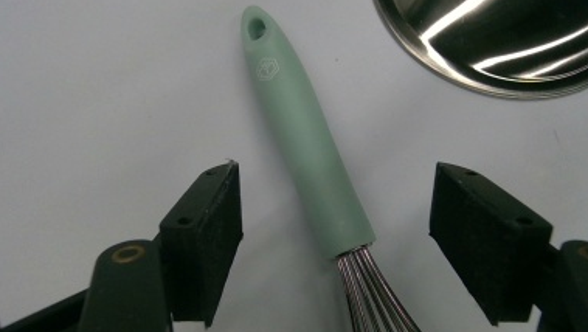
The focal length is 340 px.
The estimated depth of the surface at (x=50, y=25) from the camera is 18.5 centimeters.
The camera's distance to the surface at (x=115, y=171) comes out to 16.3 centimeters.
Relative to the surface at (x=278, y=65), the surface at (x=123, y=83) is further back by 2.5 centimeters.
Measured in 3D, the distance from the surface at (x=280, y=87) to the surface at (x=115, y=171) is 8.9 centimeters.
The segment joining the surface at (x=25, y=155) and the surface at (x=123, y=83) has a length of 5.8 centimeters.
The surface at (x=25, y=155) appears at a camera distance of 16.6 centimeters.
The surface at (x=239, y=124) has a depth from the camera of 16.7 centimeters.
